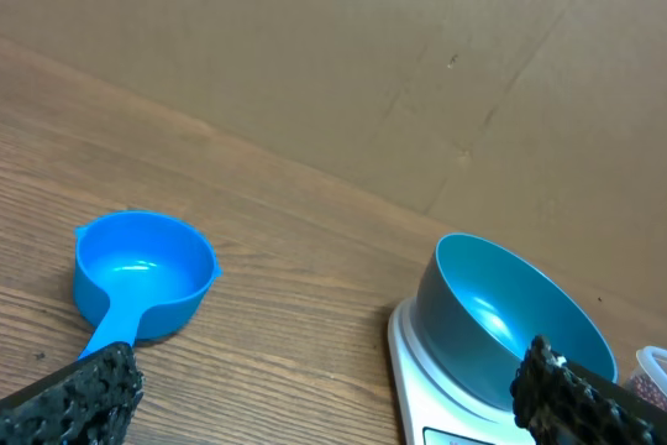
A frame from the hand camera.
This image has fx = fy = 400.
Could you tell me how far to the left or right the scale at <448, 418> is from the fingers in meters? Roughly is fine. Right by 0.09 m
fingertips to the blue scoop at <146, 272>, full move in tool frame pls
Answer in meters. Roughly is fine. Left by 0.14 m, then down by 0.09 m, then forward by 0.18 m
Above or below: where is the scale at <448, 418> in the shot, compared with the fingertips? Below
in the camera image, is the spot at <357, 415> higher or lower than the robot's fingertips Lower
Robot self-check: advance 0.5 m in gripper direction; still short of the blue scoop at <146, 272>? No
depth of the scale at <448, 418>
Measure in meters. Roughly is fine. Approx. 0.30 m
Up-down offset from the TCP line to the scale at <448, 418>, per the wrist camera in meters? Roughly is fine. Down by 0.20 m
